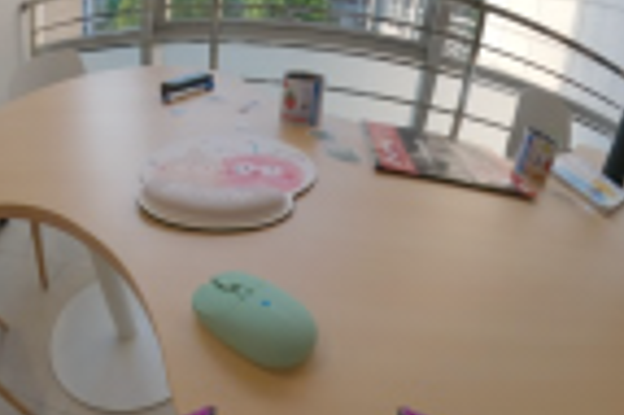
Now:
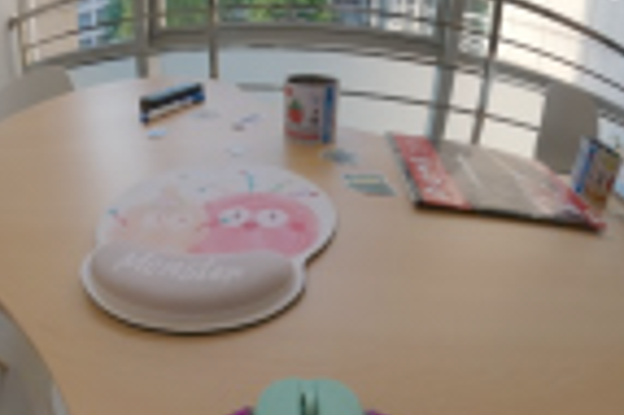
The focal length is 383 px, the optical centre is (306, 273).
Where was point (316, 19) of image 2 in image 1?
[311, 19]
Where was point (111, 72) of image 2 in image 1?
[117, 58]
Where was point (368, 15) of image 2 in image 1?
[363, 18]
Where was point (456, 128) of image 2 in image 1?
[435, 126]
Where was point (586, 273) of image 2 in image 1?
[510, 223]
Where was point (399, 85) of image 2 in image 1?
[385, 84]
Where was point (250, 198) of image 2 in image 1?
[255, 158]
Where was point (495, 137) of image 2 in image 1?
[471, 135]
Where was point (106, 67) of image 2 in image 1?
[113, 54]
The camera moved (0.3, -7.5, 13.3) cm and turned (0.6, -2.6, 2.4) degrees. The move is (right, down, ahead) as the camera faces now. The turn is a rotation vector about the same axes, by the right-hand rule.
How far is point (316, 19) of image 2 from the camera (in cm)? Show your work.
In image 1: (311, 19)
Lens distortion: too large to triangulate
Estimated depth ≈ 149.8 cm
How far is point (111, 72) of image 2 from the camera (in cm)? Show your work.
In image 1: (117, 58)
Lens distortion: too large to triangulate
Estimated depth ≈ 170.5 cm
